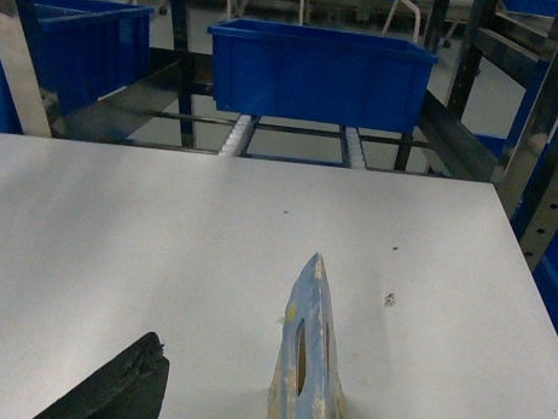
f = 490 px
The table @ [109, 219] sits 21.0 inches from the camera.
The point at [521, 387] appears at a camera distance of 14.8 inches.
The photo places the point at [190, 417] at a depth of 13.7 inches.
